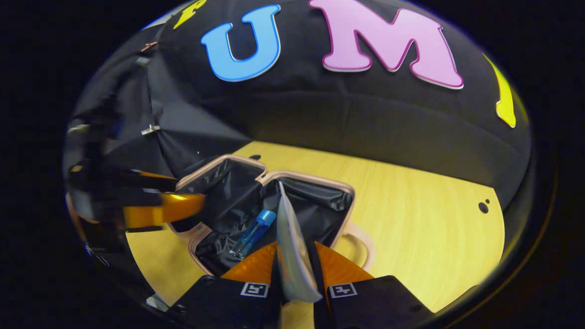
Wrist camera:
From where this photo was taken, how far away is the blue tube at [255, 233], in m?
0.295
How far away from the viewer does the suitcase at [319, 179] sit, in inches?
13.9
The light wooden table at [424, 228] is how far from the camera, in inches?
9.3
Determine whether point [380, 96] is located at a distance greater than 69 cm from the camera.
no
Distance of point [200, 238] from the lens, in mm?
241
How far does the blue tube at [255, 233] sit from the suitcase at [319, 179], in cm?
19.7
